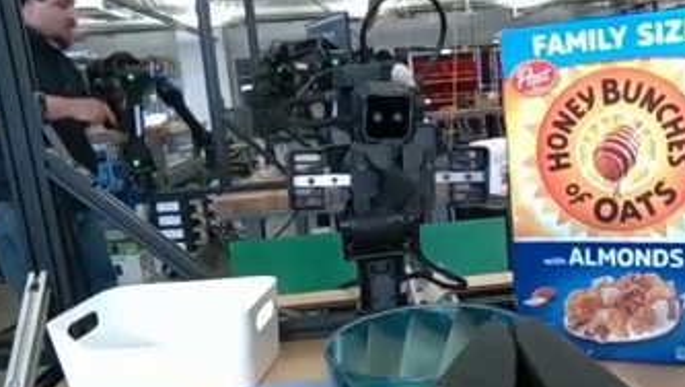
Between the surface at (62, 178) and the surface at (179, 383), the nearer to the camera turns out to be the surface at (179, 383).
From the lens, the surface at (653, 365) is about 56.6 centimeters away.
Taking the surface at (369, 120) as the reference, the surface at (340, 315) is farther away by 15.1 centimeters.
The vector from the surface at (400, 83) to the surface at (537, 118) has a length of 13.1 centimeters.
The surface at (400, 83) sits 62.6 centimeters from the camera.
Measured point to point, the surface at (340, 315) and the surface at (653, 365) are 34.7 centimeters apart.
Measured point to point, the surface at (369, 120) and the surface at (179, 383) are 29.8 centimeters apart.
